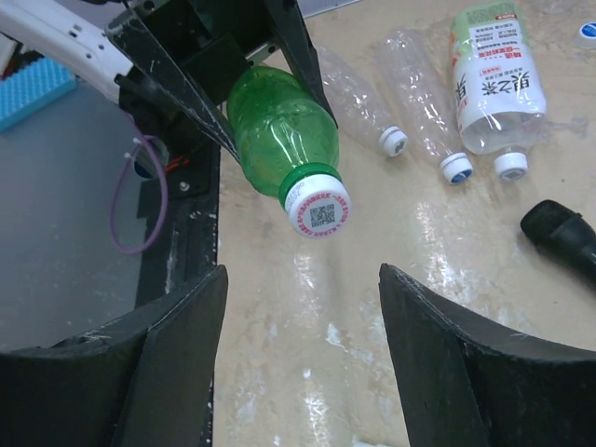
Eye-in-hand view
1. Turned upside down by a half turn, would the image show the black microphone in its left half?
yes
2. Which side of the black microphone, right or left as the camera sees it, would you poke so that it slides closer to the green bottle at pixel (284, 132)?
right
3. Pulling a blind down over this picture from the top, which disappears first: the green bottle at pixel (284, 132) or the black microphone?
the green bottle
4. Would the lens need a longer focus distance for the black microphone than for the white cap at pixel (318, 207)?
yes
